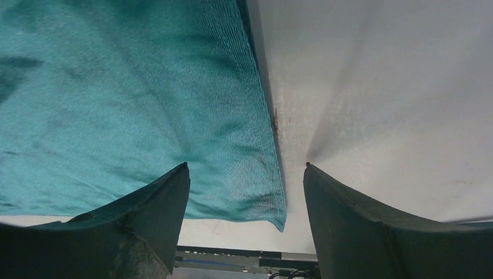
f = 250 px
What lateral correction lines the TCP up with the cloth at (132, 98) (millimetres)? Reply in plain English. The sideways correction needed to align the end effector with the cloth at (132, 98) is 53 millimetres left.
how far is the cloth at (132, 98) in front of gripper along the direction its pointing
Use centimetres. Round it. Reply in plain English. Along the tool axis, the cloth at (132, 98) sits beyond the tool tip by 1 centimetre.
